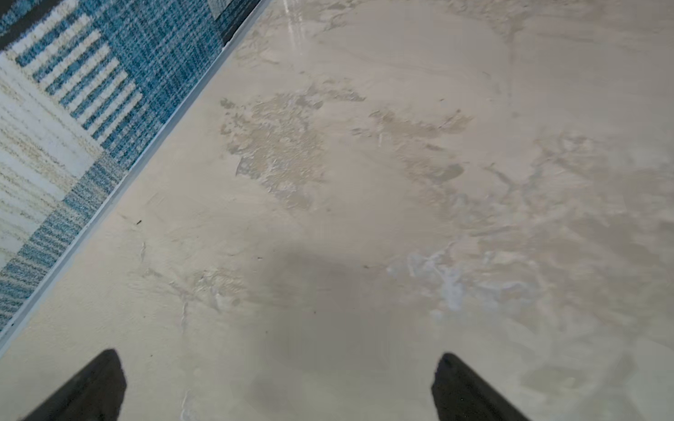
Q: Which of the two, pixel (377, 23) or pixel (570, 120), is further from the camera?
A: Pixel (377, 23).
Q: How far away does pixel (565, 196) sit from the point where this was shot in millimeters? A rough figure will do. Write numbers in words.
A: Two hundred twenty-seven millimetres.
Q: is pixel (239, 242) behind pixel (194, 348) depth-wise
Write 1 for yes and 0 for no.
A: 1
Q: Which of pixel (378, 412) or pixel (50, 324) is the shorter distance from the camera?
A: Pixel (378, 412).
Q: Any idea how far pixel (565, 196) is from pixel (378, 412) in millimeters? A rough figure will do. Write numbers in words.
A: One hundred seventy-five millimetres.
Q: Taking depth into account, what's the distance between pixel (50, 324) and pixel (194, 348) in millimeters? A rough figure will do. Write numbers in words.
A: One hundred twenty-one millimetres.
